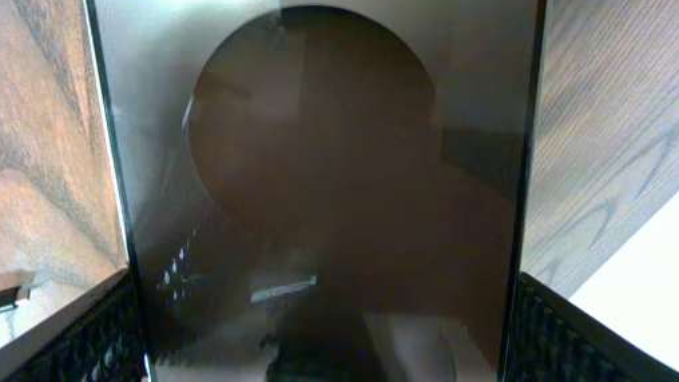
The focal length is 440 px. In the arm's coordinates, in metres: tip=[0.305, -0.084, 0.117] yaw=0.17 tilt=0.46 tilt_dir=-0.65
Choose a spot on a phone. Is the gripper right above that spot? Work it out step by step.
Phone: at (330, 168)
Where the gripper would land: (328, 295)
Error right in the image ≈ 0.002 m
Error up in the image ≈ 0.032 m
Image right, in the arm's axes = (cos(yaw), sin(yaw)) = (cos(0.17), sin(0.17)) = (0.986, 0.169)
Image up, in the arm's axes = (-sin(yaw), cos(yaw)) = (-0.169, 0.986)
Move = error right * image right + error up * image up = 0.002 * (0.986, 0.169) + 0.032 * (-0.169, 0.986) = (-0.003, 0.032) m
Goal = tip + move = (0.305, -0.084) + (-0.003, 0.032) = (0.302, -0.052) m
Distance to move = sqrt((-0.003)^2 + 0.032^2) = 0.032 m
Lined up (within 0.02 m)? 0.032 >= 0.02, so no
